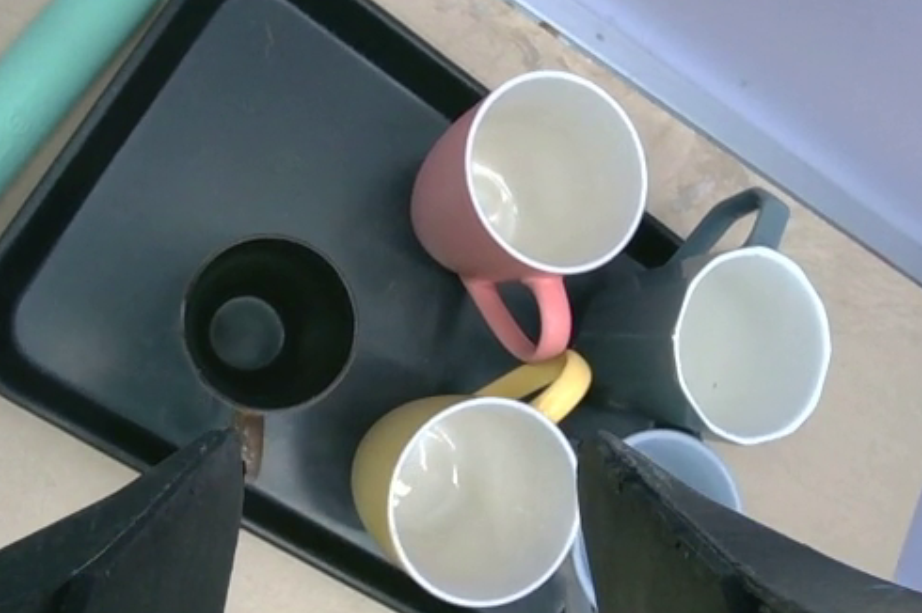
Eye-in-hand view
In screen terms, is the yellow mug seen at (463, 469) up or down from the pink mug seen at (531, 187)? Down
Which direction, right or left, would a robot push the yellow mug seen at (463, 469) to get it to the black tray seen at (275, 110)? Left
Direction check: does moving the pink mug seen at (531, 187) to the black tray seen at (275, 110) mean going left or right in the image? Left
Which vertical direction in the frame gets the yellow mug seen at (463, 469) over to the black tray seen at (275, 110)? Up
